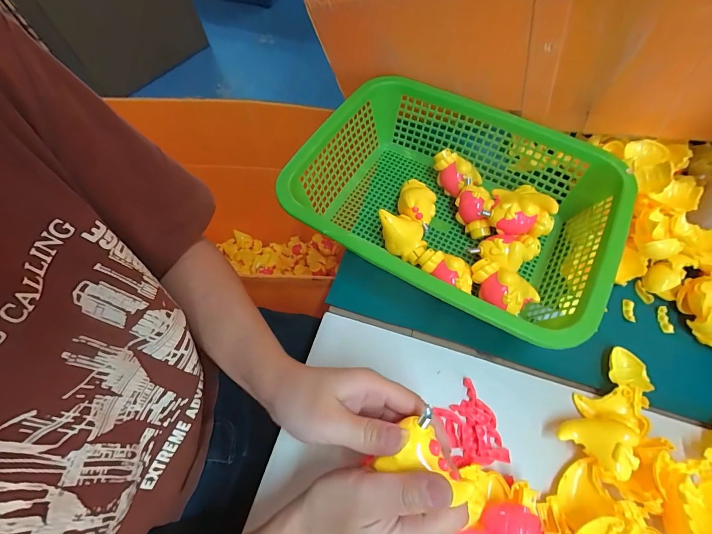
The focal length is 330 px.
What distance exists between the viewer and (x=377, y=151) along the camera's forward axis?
0.508 m

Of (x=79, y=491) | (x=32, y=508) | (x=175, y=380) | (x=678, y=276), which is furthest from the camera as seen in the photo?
(x=678, y=276)

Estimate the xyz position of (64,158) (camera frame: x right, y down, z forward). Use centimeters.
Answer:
(-17.0, -6.3, 19.2)

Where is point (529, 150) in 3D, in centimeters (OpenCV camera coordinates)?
(22.3, -15.0, 42.4)

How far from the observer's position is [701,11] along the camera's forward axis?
29.0 cm

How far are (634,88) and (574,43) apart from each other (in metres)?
0.087

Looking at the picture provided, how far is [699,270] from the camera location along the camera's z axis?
1.237ft

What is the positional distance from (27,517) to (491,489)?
13.15 inches

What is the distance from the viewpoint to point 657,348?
1.224ft

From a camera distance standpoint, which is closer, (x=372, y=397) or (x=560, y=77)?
(x=372, y=397)

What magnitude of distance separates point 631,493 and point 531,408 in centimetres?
9.6

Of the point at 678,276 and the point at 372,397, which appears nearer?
the point at 372,397

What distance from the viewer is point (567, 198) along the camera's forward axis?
43.0 centimetres

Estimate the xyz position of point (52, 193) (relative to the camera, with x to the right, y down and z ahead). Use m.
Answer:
(-0.170, -0.041, 0.185)

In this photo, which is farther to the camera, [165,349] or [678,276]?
[678,276]

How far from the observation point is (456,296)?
0.308 meters

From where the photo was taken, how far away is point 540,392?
350 mm

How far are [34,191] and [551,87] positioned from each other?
507 millimetres

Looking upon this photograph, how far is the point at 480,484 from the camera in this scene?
30.4cm

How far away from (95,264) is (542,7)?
44.4 cm

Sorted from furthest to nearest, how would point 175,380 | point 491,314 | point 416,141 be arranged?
point 416,141 > point 491,314 > point 175,380

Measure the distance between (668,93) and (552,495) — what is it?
431 millimetres

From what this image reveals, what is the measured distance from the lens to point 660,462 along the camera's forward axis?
278mm
